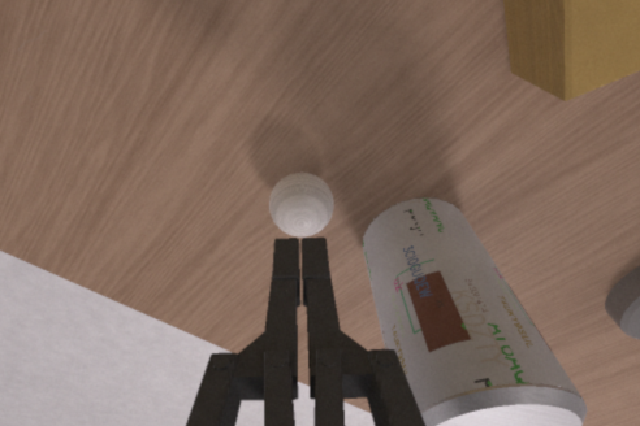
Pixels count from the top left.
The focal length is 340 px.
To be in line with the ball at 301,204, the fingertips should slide 1 millimetre right.
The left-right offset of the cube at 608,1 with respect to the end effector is 97 millimetres right.
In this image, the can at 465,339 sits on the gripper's right.
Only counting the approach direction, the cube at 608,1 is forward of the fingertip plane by 29 millimetres.
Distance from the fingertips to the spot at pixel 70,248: 181 millimetres.
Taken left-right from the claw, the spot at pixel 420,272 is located 57 millimetres right.
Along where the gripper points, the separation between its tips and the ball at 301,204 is 40 millimetres.
